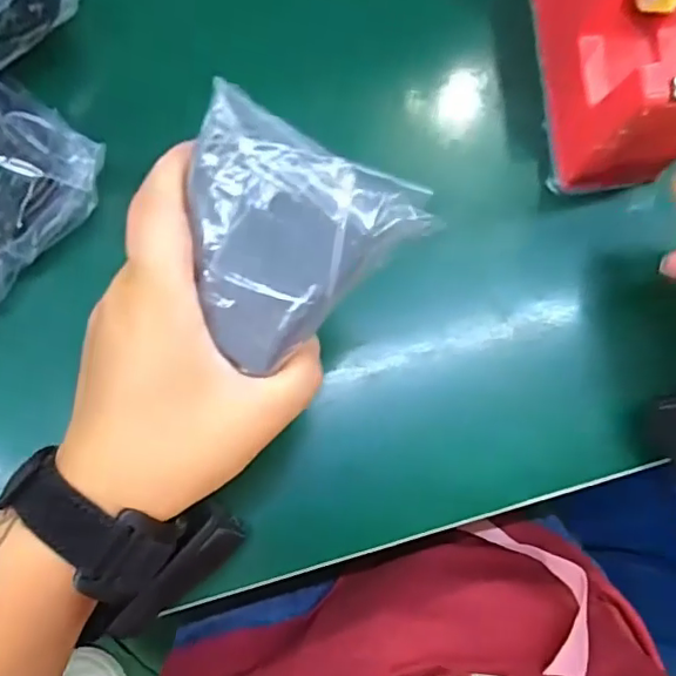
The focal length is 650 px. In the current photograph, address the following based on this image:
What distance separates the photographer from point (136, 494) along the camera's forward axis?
21.8cm

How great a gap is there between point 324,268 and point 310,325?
0.84 inches

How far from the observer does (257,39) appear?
1.574 feet

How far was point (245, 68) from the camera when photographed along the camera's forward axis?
18.89 inches

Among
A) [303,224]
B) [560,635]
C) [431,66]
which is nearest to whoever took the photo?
[303,224]

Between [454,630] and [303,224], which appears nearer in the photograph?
[303,224]

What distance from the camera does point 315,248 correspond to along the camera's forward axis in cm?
21.6

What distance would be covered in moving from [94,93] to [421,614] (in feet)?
1.217

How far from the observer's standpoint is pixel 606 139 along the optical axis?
31.1cm

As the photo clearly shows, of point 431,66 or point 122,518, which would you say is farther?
point 431,66

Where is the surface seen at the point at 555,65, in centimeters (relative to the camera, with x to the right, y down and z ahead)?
(10.4, -12.3, 34.7)

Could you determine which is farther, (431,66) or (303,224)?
(431,66)

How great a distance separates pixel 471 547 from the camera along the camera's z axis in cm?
40.7

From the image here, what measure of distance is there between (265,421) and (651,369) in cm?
24.7

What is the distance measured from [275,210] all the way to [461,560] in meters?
0.275

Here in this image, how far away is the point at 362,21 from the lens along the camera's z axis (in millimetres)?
493

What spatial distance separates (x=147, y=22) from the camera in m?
0.446

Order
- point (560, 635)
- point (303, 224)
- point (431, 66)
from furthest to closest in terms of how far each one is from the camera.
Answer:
1. point (431, 66)
2. point (560, 635)
3. point (303, 224)

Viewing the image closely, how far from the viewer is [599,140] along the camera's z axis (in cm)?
31.5

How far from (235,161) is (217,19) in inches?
11.60

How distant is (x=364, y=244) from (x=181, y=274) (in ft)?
0.198

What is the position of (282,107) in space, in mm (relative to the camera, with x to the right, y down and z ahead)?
(-39, -150, 492)

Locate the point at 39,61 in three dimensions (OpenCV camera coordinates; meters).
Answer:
(-0.142, -0.124, 0.338)
